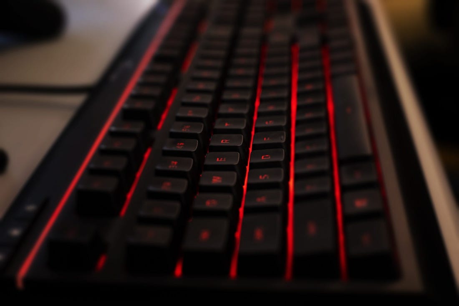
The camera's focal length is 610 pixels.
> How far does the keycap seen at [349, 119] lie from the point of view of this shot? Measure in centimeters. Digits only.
56.0
